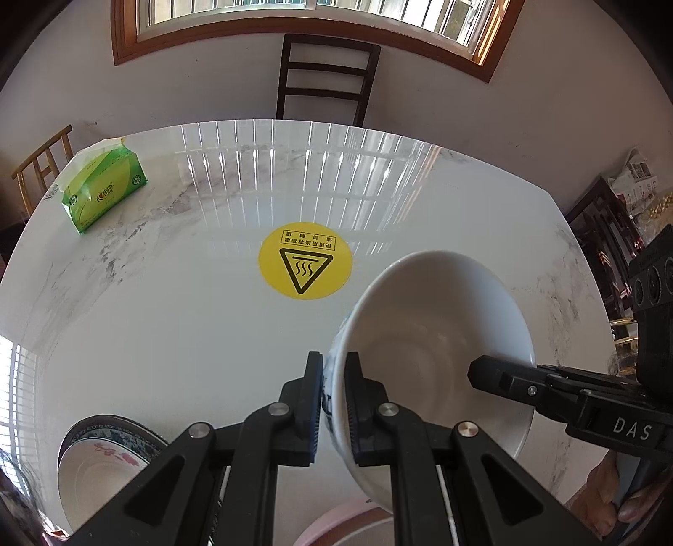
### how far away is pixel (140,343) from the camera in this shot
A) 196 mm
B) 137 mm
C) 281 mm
A

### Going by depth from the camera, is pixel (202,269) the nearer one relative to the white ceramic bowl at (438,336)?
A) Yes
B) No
B

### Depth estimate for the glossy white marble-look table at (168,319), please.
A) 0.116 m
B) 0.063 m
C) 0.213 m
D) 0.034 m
C

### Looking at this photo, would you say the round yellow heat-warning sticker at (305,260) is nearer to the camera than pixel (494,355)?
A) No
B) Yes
A

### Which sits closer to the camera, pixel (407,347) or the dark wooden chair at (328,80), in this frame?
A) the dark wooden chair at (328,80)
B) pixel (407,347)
B

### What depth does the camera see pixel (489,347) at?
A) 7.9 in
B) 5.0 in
B

